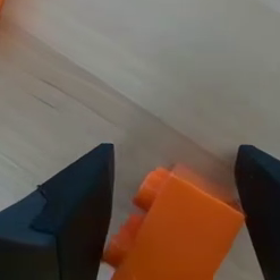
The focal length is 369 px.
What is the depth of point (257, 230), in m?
0.090
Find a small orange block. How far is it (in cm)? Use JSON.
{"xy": [175, 231], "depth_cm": 8.3}
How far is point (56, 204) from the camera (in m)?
0.068
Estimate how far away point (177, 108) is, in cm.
11.0
